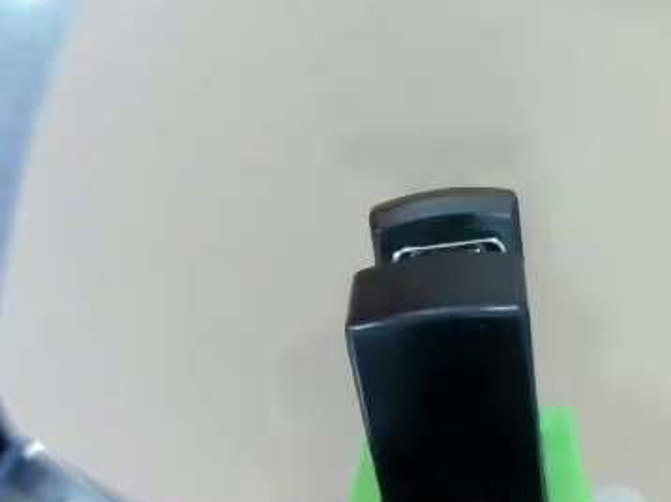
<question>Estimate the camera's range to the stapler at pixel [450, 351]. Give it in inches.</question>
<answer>Roughly 3.9 inches from the viewpoint.</answer>
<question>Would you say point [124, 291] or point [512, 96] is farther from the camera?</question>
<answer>point [124, 291]</answer>
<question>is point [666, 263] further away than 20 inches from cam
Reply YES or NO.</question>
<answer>NO</answer>
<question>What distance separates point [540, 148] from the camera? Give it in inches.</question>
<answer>11.4 inches or so.</answer>
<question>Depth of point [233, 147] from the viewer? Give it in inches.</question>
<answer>12.7 inches, roughly.</answer>
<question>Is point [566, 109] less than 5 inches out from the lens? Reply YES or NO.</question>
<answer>NO</answer>
